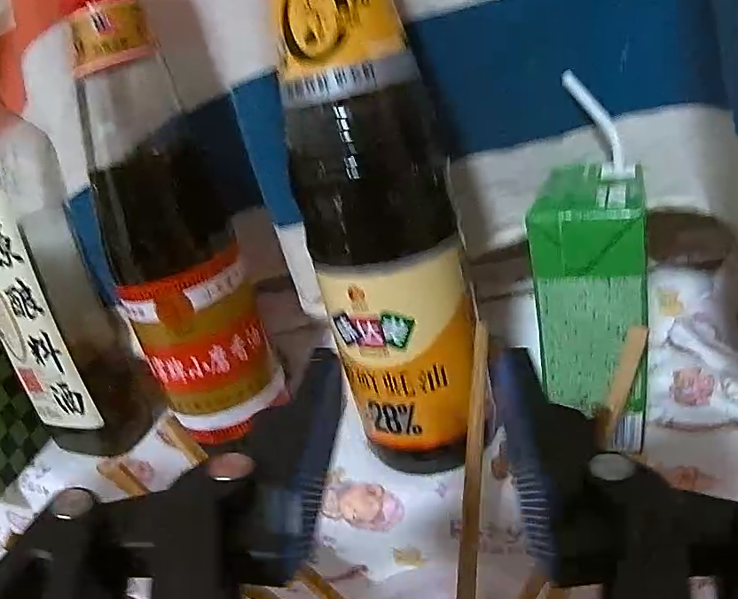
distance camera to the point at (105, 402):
27.7cm.
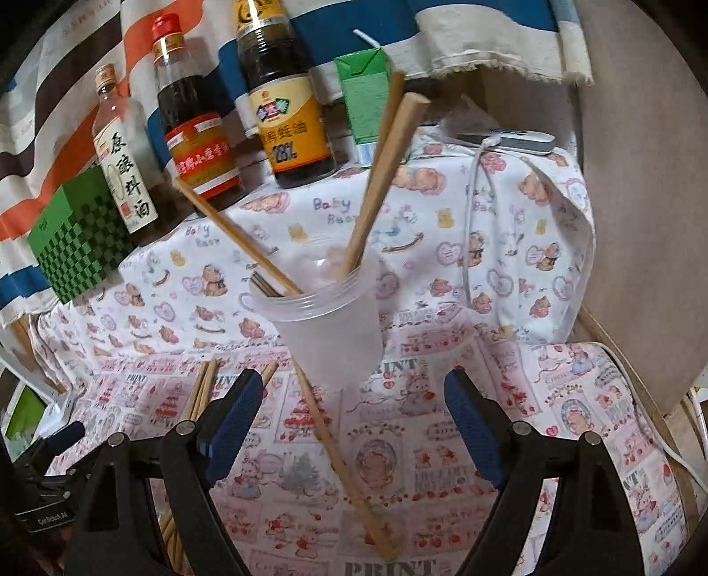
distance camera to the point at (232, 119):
23.6cm.
